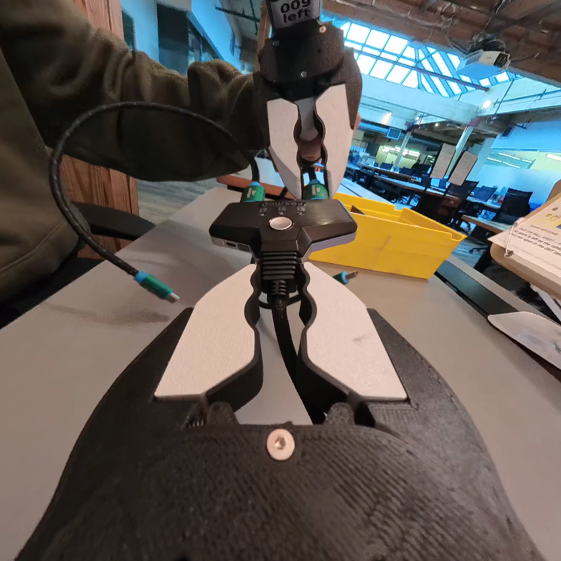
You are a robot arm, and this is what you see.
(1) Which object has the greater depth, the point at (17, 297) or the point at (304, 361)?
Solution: I'd go with the point at (17, 297).
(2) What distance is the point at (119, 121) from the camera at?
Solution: About 30.1 cm.
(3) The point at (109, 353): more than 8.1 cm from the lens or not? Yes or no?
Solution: yes
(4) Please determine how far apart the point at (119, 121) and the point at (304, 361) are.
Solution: About 38.6 cm, straight-line.
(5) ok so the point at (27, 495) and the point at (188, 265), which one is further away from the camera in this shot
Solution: I'd go with the point at (188, 265).
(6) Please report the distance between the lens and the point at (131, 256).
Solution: Looks like 32.2 cm.
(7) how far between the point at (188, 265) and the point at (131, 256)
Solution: Just about 7.5 cm.
